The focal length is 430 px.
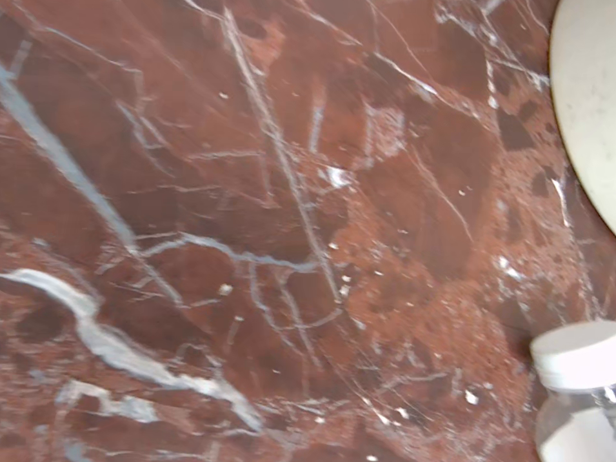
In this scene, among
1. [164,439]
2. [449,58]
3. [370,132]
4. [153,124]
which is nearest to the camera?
[164,439]

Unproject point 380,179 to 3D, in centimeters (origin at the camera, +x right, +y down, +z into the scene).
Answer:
(3.4, -2.3, 23.6)

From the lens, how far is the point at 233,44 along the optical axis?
211mm

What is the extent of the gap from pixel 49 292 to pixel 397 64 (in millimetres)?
208

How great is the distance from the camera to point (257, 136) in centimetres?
20.7

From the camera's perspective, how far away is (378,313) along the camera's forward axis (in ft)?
0.715

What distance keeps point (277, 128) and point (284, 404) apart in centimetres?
11.9

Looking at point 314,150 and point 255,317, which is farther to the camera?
point 314,150

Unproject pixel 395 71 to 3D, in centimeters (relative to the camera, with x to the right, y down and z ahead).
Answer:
(4.4, -7.9, 25.7)

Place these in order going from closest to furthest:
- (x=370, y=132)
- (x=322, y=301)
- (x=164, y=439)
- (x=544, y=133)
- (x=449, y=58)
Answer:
(x=164, y=439) → (x=322, y=301) → (x=370, y=132) → (x=449, y=58) → (x=544, y=133)

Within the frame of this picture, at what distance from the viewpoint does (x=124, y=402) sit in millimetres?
152

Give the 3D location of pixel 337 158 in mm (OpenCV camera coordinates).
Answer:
(12, -33, 226)

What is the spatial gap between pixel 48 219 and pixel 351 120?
15.3cm

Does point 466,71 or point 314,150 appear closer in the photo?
point 314,150

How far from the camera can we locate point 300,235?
206 millimetres

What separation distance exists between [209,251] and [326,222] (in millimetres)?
60

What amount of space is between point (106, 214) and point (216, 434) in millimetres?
95

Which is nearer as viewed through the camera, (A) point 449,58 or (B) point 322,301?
(B) point 322,301

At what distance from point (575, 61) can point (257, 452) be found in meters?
0.281

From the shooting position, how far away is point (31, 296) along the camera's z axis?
0.473ft

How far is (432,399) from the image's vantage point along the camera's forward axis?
22.2 centimetres

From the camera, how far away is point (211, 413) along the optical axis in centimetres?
16.8

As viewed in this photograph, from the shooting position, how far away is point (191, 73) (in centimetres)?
19.7
